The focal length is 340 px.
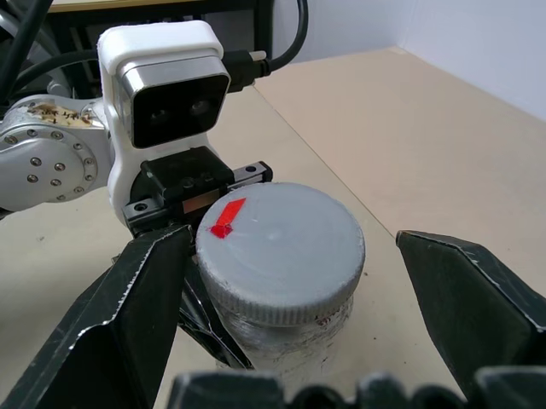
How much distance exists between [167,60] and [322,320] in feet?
0.34

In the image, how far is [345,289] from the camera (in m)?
0.09

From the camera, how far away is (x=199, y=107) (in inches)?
5.51

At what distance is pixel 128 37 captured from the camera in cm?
11.7

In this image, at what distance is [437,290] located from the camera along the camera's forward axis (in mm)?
81

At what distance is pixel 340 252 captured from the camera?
0.304ft

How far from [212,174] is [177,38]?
0.193 feet

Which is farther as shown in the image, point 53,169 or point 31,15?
point 53,169

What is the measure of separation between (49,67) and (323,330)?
169 millimetres

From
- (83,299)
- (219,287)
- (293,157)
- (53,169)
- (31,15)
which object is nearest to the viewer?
(83,299)

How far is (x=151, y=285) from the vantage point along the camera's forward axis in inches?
2.75

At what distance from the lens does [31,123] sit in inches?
6.87

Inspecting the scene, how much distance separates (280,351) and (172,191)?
0.08m

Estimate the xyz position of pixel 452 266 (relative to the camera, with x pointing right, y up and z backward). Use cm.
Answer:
(4.2, -1.4, -7.6)

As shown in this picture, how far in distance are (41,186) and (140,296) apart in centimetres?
16.8

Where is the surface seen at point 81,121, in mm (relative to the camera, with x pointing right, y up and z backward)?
(-107, 47, -190)

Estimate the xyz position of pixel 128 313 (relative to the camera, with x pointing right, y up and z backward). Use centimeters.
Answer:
(-2.6, -2.0, -6.1)

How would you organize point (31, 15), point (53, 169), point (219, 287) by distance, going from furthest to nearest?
point (53, 169) → point (31, 15) → point (219, 287)

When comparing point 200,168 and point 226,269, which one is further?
point 200,168

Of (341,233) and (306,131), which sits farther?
(306,131)

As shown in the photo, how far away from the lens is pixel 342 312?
0.314ft

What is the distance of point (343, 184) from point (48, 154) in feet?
1.02

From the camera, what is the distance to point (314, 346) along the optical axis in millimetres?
97
